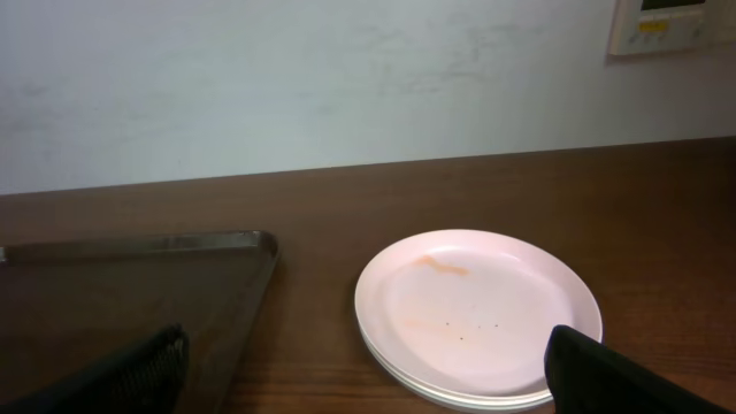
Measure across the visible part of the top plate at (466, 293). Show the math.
True span ≈ 18.5 cm
Opposite edges: (355, 296), (602, 331)
Apparent span = √((602 - 355)² + (331 - 296)²) = 249 px
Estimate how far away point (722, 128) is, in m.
0.577
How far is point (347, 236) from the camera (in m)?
0.445
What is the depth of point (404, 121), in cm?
58.9
